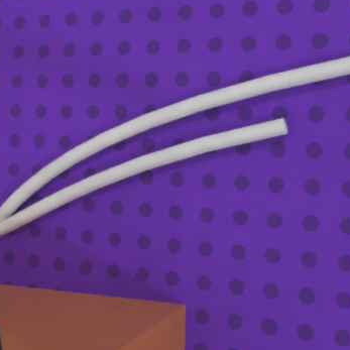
i need the depth for the point at (154, 39)
Use a full sentence. The camera is separated from the point at (154, 39) by 20.8 centimetres.
How far away from the viewer does the point at (183, 290) sit? Use a full sentence. Looking through the camera, the point at (183, 290) is about 20.3 centimetres away.
Which one is farther, camera-wise: the point at (250, 217) or the point at (0, 166)? Use a full sentence. For the point at (250, 217) versus the point at (0, 166), the deeper object is the point at (0, 166).
Give the 3D distance separating the point at (134, 345) and the point at (154, 39). Use a full sentence. As the crow flies, the point at (134, 345) to the point at (154, 39) is 12.1 centimetres.
how much deeper in the frame is the point at (203, 21) than the point at (134, 345)
Use a full sentence. The range offset of the point at (203, 21) beyond the point at (134, 345) is 4.0 centimetres.
If I drew a straight line from the point at (250, 217) to the point at (268, 230), how long would it be? Use a full sentence. Taking depth into account, the point at (250, 217) and the point at (268, 230) are 0.9 centimetres apart.
